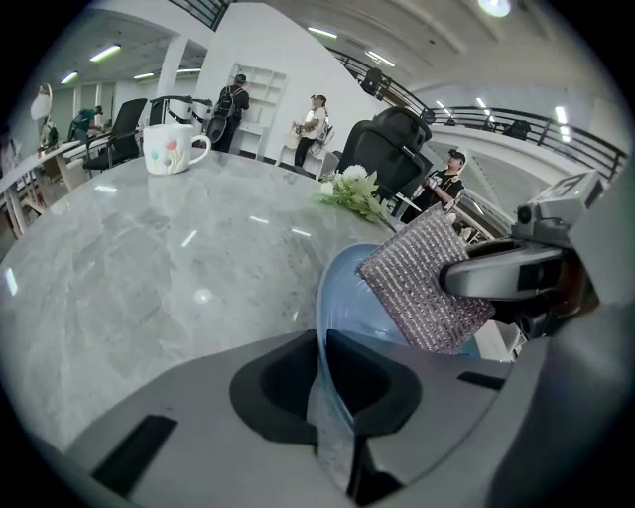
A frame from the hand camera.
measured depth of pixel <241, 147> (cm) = 261.7
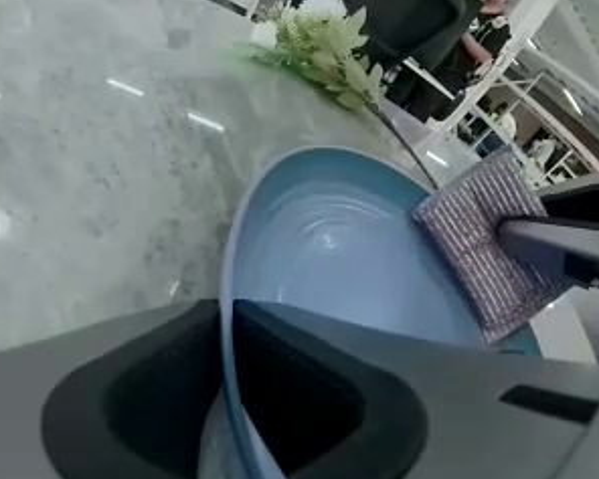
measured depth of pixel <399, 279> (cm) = 21.2
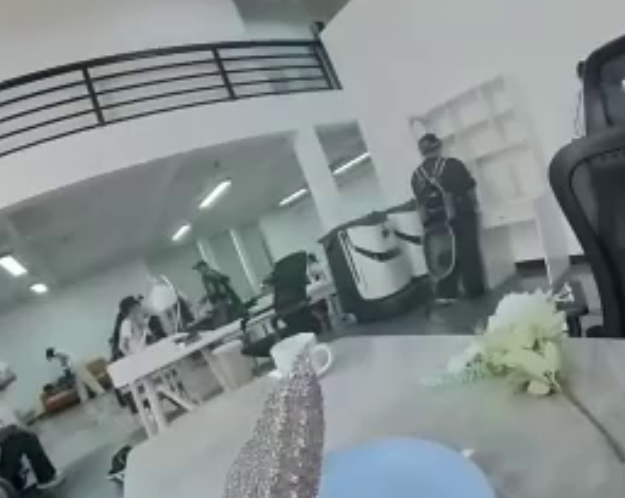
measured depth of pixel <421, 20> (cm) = 377.1
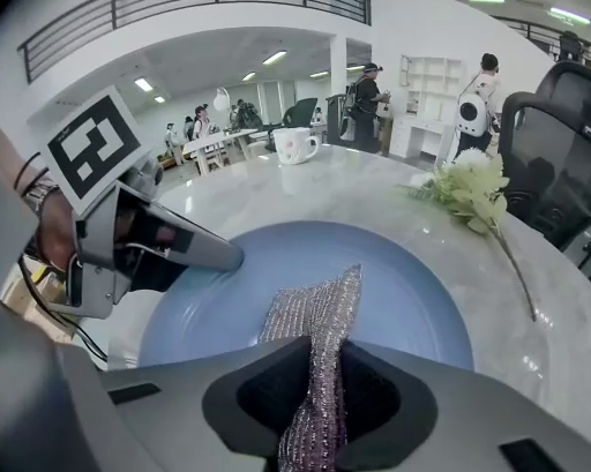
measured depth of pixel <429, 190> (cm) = 25.9
